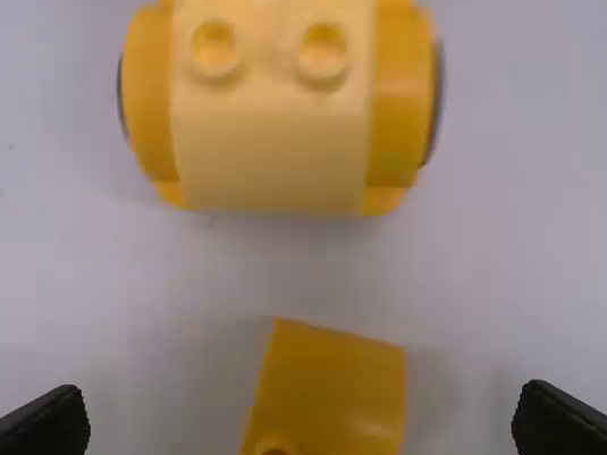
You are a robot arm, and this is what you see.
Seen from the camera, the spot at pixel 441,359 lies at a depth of 0.110 m.
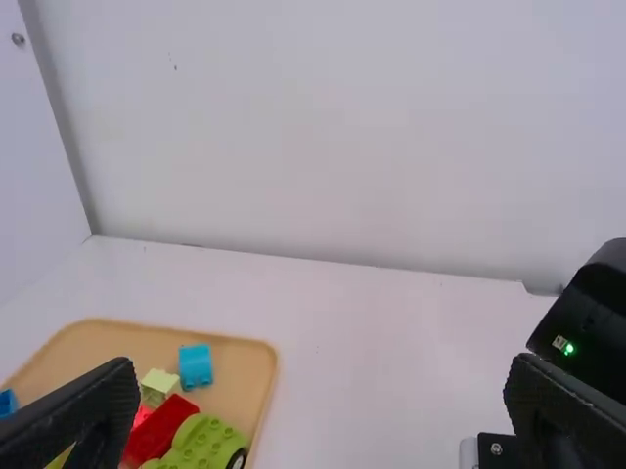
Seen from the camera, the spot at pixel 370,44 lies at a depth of 0.478 m.
